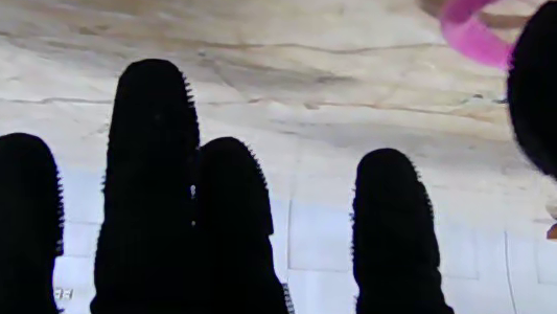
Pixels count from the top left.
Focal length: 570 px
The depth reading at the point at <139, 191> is 0.10 metres.
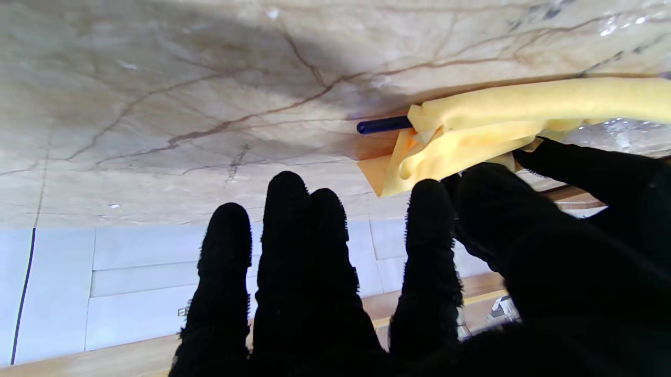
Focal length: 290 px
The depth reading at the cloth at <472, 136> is 0.13 metres.
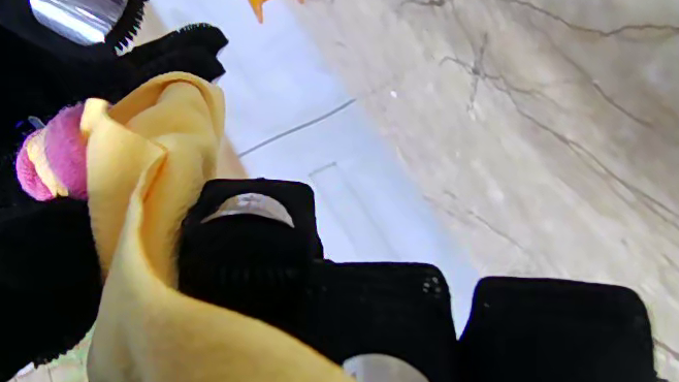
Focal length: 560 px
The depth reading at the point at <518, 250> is 0.35 metres.
